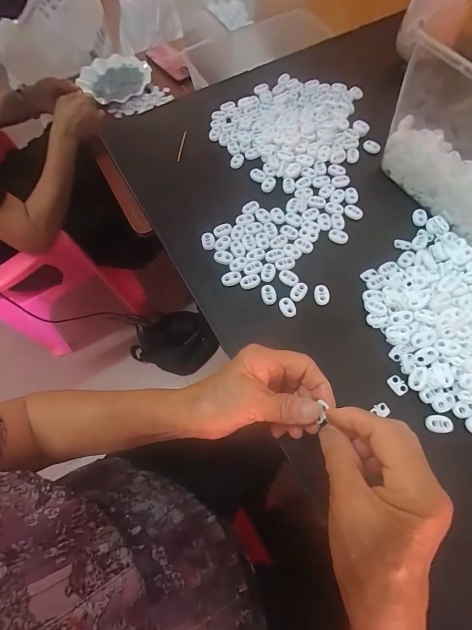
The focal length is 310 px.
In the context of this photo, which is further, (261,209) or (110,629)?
(261,209)

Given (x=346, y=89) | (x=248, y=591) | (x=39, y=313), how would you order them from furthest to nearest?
(x=39, y=313), (x=346, y=89), (x=248, y=591)

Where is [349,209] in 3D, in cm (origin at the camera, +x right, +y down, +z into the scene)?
(13.6, -12.5, 38.2)

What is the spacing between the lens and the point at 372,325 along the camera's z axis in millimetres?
325

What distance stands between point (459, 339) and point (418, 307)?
4.7cm

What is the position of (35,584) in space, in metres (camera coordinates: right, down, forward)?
(-0.129, 0.174, 0.195)

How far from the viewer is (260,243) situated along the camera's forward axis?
36.7 cm

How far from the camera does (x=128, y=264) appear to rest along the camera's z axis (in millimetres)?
915

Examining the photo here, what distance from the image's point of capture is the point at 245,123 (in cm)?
44.2

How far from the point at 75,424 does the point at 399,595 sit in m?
0.287

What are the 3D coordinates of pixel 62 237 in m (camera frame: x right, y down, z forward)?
(-0.397, -0.177, 0.719)

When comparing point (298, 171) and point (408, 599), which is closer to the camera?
point (408, 599)

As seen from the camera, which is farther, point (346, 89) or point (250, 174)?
point (346, 89)

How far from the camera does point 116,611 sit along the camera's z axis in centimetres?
21.4

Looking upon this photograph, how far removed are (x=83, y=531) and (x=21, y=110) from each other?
963 millimetres

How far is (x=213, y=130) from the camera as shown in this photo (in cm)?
44.2

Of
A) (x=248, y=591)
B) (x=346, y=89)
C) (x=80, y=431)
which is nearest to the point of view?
(x=80, y=431)

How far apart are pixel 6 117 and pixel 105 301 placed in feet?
1.708

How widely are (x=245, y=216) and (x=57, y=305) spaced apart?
750 mm

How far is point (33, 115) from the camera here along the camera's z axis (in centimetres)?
79.4

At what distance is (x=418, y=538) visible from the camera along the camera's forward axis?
0.159m

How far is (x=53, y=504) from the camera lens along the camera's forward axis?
0.823 feet

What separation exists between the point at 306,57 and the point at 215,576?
28.50 inches
